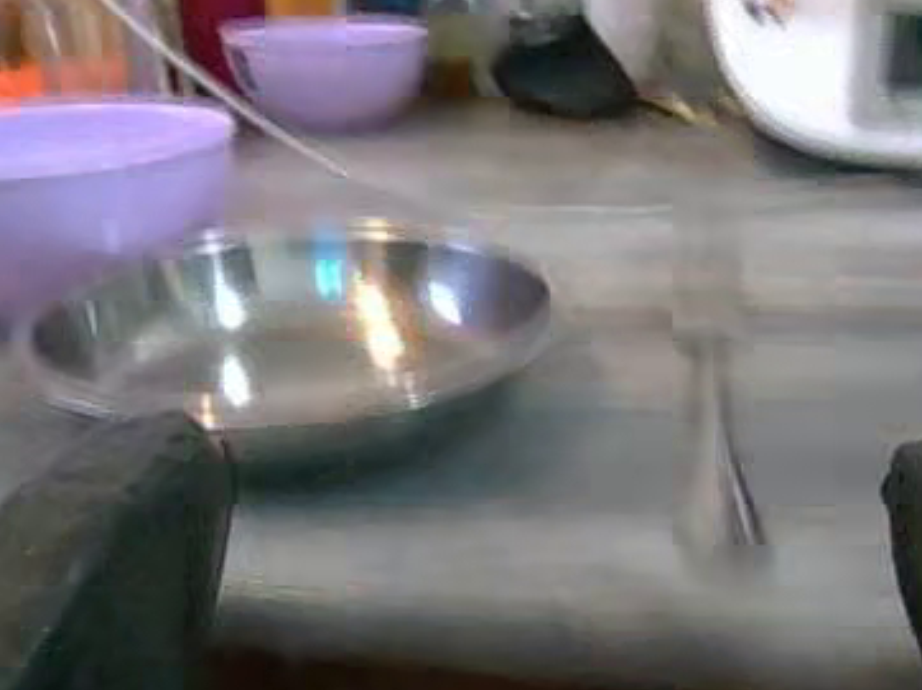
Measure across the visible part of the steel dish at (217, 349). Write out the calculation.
Real size ≈ 14.0 cm
Endpoints: (25, 363), (548, 327)
Size in the image = sqrt((548 - 25)^2 + (363 - 327)^2) = 524 px
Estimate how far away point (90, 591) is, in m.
0.067
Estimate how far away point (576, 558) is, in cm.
23.5
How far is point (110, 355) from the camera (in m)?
0.312
